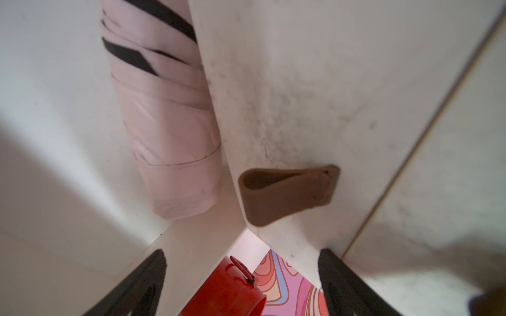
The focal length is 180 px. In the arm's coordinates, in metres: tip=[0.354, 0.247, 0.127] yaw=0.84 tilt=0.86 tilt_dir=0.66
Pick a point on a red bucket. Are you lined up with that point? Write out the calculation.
Red bucket: at (229, 295)
Where the gripper would land if lowered straight down: (149, 167)
Gap right in the picture: about 0.006 m
Gap up in the picture: about -0.104 m
Picture right, in the arm's axes = (cos(yaw), sin(yaw)) = (cos(0.84), sin(0.84)) = (0.667, 0.745)
Picture up, in the arm's axes = (-sin(yaw), cos(yaw)) = (-0.745, 0.667)
Move = gap right * picture right + gap up * picture up = 0.006 * (0.667, 0.745) + (-0.104) * (-0.745, 0.667) = (0.081, -0.065) m
Target = tip + move = (0.354, 0.247) + (0.081, -0.065) = (0.435, 0.182) m
Distance to move = sqrt(0.081^2 + (-0.065)^2) = 0.104 m
Lined up (within 0.02 m)? 0.104 >= 0.02, so no
